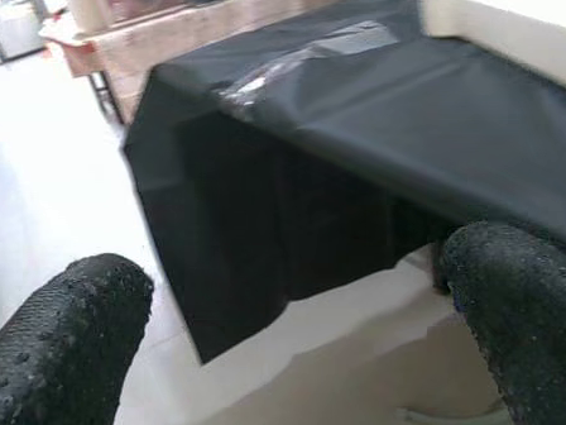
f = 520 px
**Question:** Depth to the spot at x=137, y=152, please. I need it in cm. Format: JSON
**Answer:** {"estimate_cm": 66.8}

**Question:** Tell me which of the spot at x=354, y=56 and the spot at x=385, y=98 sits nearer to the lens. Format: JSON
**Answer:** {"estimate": "spot at x=385, y=98"}

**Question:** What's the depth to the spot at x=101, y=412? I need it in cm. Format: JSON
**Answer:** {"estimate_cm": 7.9}

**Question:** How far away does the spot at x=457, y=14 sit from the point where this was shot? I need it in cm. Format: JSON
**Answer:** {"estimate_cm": 40.9}

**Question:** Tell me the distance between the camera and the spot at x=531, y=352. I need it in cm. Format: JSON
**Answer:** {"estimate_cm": 7.9}

